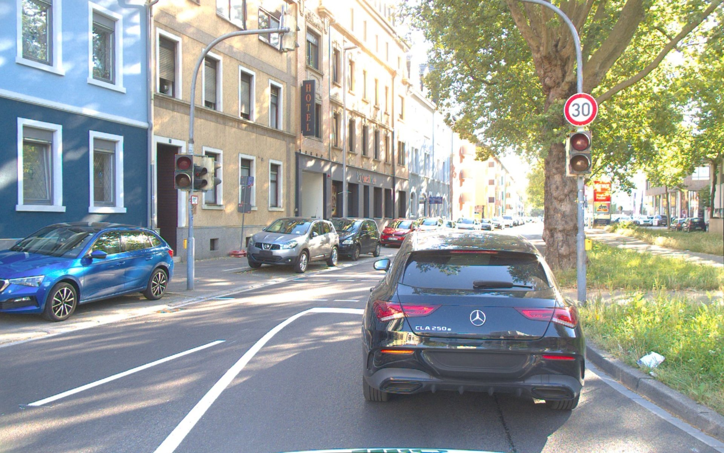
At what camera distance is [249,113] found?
25.0 m

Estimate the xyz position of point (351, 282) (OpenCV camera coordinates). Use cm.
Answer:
(-42, 146, 1573)

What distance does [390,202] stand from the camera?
1751 inches

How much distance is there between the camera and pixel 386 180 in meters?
43.0

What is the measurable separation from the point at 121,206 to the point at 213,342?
36.7 ft

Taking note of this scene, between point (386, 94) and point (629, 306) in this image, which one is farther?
point (386, 94)

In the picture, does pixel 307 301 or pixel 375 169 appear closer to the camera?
pixel 307 301

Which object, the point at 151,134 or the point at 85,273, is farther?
the point at 151,134

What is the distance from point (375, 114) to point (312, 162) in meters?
11.8

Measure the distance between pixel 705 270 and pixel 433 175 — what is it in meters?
44.6

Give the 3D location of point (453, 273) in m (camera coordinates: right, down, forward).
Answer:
(0.64, 0.36, 4.59)

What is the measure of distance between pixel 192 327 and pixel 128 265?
3021 millimetres

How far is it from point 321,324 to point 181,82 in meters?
13.8

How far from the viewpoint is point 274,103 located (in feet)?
90.0

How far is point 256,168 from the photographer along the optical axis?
25208 millimetres

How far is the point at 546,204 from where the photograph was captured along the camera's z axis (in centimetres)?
1665

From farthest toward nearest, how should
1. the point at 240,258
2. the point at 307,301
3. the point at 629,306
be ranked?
the point at 240,258, the point at 307,301, the point at 629,306

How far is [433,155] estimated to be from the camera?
58.6 metres

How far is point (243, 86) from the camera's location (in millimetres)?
24458

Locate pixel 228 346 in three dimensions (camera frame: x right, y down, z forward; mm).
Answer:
(-1760, 1484, 7670)

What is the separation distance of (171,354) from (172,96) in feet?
48.7

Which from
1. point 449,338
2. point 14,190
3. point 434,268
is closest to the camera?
point 449,338

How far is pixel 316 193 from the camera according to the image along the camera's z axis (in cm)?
3220
